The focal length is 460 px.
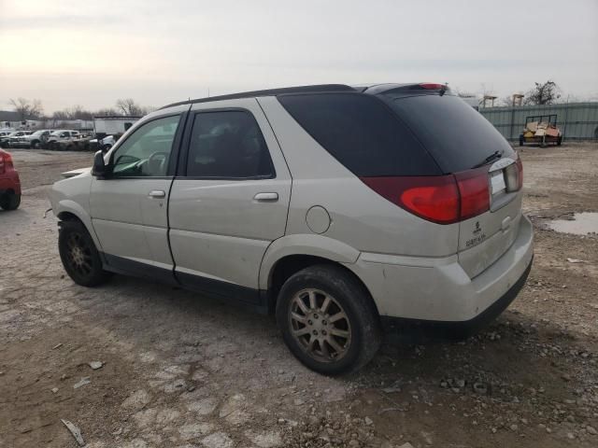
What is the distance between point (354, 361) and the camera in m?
2.85

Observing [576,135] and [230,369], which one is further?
[576,135]

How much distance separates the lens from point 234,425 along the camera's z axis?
8.61 ft

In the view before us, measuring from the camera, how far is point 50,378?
3172 millimetres

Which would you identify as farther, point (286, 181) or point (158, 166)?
point (158, 166)

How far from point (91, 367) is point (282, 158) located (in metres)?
2.01

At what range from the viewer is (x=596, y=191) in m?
9.98

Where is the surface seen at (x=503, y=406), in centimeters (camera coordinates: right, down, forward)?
(118, 106, 268)

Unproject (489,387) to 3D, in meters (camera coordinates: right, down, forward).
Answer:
(1.18, 1.01, 2.86)

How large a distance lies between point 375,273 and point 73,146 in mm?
39979

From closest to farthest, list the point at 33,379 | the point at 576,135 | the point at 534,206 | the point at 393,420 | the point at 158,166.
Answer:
the point at 393,420 < the point at 33,379 < the point at 158,166 < the point at 534,206 < the point at 576,135

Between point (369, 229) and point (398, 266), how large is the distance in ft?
0.85

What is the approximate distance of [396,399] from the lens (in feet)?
9.16

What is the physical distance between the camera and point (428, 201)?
7.94 feet

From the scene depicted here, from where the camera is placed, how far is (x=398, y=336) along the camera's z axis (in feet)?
8.84

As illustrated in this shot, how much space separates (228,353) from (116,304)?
1558 millimetres

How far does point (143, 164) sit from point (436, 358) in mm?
2798

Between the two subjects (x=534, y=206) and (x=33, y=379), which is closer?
(x=33, y=379)

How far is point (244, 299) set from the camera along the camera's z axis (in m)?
3.37

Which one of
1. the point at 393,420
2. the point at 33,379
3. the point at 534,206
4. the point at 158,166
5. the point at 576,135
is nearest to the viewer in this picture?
the point at 393,420

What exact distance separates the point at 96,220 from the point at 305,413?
2790 mm

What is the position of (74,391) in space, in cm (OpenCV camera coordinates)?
(-146, 109, 301)

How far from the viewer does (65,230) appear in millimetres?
4797
